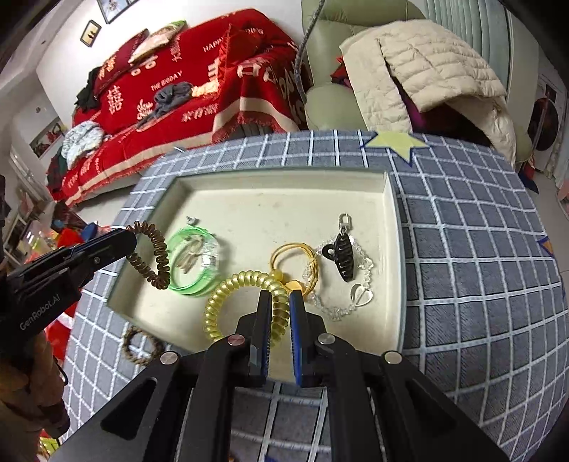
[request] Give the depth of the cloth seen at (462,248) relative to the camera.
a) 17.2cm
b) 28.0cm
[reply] a
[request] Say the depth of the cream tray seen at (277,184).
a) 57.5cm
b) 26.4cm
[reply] b
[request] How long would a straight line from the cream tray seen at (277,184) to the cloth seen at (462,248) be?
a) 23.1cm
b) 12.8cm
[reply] a
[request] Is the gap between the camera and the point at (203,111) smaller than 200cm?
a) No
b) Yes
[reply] b
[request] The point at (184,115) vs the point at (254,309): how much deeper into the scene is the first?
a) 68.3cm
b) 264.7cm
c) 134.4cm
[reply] a
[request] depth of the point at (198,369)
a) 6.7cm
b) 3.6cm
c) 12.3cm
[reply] a
